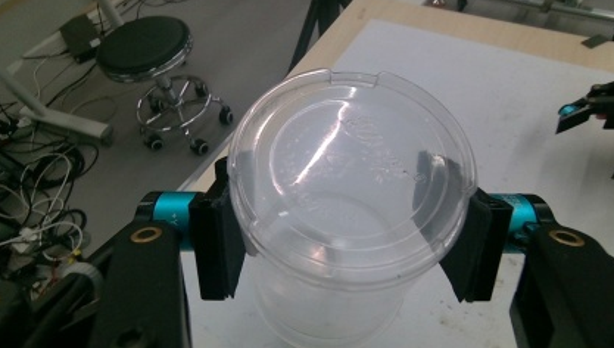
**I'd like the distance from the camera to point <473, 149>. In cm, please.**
44.3

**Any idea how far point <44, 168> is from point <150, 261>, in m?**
1.653

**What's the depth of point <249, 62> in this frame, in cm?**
161.9

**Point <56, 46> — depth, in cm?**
184.1

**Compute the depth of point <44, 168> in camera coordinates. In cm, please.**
132.4

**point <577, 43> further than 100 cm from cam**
No

